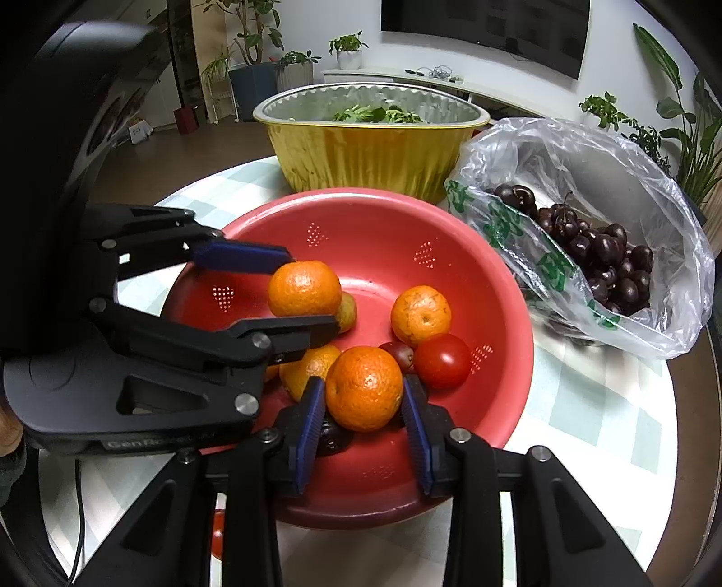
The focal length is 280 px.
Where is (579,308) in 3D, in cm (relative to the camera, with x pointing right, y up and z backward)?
(13.7, 0.3, -13.3)

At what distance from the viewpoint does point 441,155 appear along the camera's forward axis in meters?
0.203

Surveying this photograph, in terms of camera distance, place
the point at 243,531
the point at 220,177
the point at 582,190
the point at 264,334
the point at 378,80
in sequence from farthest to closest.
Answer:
the point at 378,80, the point at 220,177, the point at 582,190, the point at 264,334, the point at 243,531

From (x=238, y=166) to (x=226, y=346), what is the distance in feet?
1.201

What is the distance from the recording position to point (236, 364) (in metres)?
0.084

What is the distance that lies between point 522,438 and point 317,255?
0.193 meters

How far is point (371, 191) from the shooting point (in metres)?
0.182

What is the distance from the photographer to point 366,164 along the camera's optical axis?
0.201 meters

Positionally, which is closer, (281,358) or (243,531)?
(243,531)

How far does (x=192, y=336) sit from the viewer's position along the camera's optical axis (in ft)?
0.257

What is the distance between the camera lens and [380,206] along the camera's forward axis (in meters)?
0.181

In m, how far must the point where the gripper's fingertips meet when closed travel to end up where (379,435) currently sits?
0.035

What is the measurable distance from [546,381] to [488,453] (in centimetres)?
13.9

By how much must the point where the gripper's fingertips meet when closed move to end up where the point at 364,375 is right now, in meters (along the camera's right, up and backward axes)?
(0.000, 0.012, 0.021)

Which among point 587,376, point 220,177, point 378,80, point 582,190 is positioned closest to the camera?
point 587,376

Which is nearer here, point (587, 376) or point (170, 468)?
point (170, 468)

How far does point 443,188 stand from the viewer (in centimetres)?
25.0

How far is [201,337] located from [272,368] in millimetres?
68

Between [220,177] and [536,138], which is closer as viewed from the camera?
[536,138]

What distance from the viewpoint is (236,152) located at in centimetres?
147.2

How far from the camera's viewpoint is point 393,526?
116mm

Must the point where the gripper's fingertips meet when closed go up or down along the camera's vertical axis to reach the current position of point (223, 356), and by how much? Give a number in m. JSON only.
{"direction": "up", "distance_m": 0.022}

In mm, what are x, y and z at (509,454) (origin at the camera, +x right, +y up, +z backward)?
(46, -44, -69)

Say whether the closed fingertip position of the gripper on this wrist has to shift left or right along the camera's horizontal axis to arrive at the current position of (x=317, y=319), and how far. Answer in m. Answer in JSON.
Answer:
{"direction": "left", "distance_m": 0.021}

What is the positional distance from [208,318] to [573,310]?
0.749 feet

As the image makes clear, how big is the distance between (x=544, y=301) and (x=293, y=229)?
7.24 inches

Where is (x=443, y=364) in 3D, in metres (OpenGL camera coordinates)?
(0.042, -0.026, -0.135)
